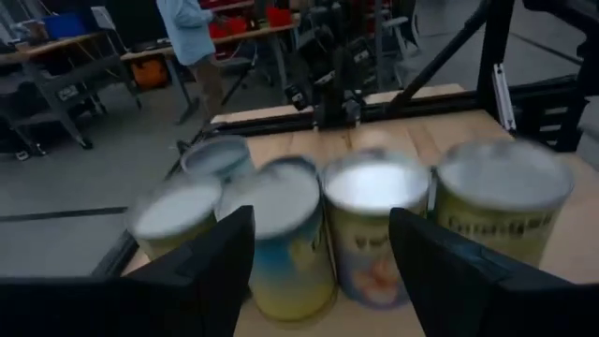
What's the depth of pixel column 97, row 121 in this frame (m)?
4.15 m
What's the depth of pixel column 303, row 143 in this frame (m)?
0.76 m
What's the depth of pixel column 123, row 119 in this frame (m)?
4.04 m
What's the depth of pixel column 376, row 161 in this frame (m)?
0.19 m
